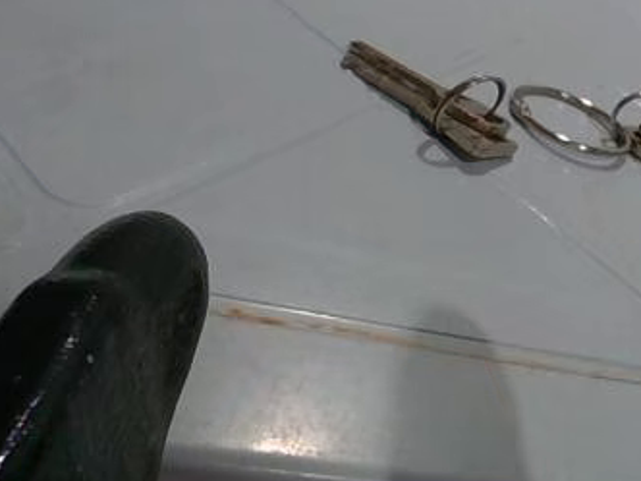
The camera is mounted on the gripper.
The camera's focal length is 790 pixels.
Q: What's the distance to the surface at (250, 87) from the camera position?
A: The depth is 20.6 cm.
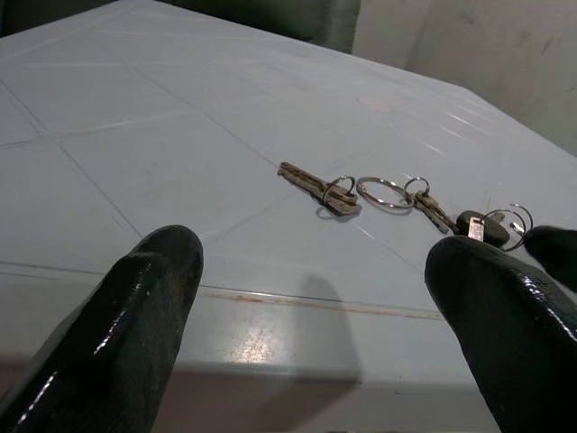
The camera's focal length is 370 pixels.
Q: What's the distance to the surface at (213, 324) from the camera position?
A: The depth is 12.6 cm.
